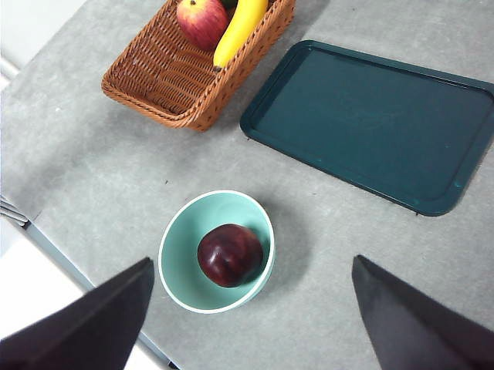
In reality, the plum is 60 mm wide.
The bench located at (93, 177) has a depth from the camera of 505 mm.
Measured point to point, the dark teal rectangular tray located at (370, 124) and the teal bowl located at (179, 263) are 259 mm apart.
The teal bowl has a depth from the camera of 355 mm.
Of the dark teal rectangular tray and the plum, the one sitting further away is the dark teal rectangular tray.
